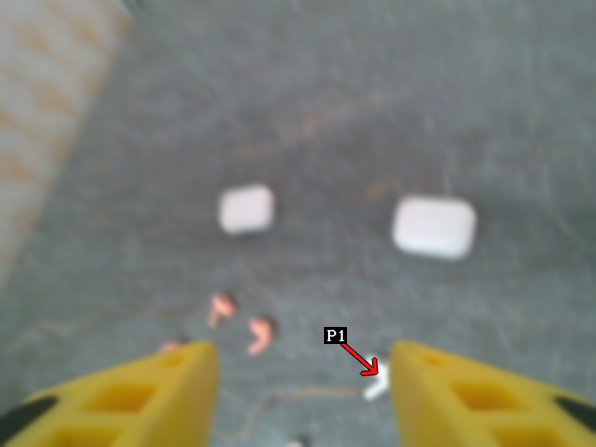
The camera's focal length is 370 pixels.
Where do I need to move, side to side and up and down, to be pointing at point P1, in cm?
5.4 cm to the right, 14.6 cm down
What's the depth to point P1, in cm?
26.7 cm
